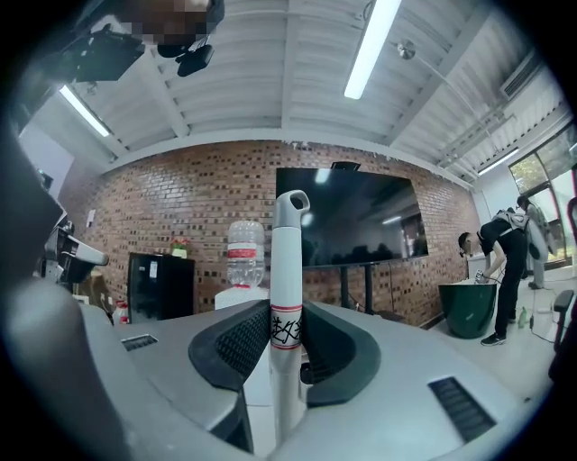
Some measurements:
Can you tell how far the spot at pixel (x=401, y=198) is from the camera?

~96.4 cm.

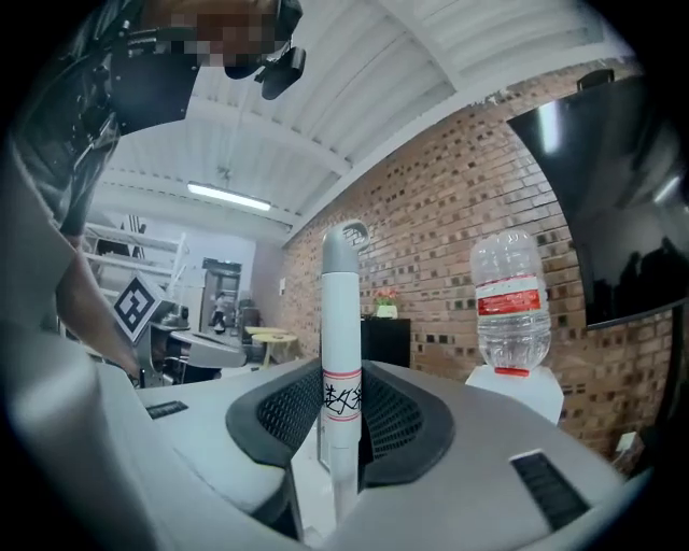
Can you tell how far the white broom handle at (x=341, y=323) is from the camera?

~8.5 cm.

